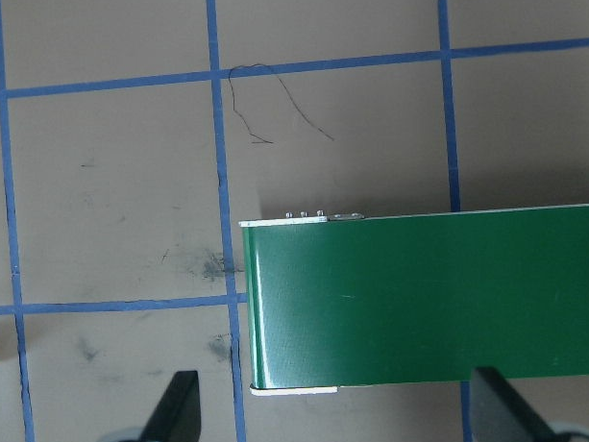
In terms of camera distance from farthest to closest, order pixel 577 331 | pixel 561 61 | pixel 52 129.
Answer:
pixel 52 129 → pixel 561 61 → pixel 577 331

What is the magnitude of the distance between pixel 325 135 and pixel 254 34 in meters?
0.132

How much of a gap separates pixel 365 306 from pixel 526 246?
15.4cm

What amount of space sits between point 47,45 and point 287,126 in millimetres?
279

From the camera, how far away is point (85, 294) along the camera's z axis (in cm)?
49.2

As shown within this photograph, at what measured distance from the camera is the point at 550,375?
1.308ft

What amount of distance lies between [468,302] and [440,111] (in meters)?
0.196

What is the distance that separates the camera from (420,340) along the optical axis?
40.6 centimetres

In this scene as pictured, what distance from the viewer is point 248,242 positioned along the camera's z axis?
0.410m

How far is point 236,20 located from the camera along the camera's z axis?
0.471 metres

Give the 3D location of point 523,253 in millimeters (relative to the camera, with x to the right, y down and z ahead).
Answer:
(206, 29, 398)

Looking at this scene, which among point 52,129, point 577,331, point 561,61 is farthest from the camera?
point 52,129

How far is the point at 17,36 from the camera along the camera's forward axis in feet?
1.599

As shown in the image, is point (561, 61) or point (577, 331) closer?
point (577, 331)

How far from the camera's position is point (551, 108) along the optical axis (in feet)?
1.483

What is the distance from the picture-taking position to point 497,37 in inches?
17.86

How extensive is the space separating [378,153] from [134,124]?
0.867 ft

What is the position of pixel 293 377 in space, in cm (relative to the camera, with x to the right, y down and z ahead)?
(-0.1, 14.5, 41.3)

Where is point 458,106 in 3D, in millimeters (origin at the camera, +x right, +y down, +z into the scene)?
(170, -119, 458)

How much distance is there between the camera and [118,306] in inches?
19.29

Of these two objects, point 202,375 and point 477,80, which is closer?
point 477,80

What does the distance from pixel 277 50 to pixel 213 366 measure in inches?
13.63

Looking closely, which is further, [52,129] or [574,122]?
[52,129]
